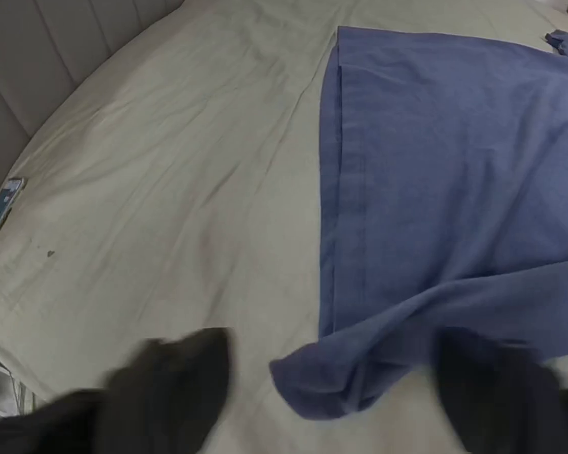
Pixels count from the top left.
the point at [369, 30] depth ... 0.361 meters
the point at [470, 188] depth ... 0.186 meters
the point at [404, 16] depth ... 0.394 meters
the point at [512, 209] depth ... 0.169 meters
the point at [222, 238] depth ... 0.206 meters
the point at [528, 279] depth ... 0.139 meters
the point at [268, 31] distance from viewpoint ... 0.414 meters
